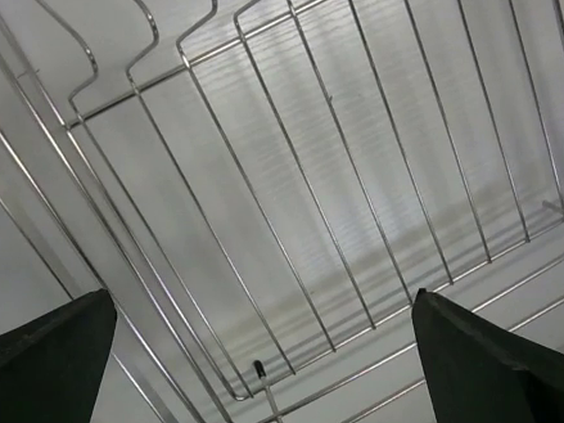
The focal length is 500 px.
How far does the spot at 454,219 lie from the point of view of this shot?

Somewhere near 34.2 cm.

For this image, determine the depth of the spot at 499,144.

33.5 cm from the camera.

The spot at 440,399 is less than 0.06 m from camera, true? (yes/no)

No.

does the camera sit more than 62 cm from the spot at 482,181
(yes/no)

No.

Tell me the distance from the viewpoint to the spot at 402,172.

32.5 cm.

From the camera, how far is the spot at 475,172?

33.7 cm or so.

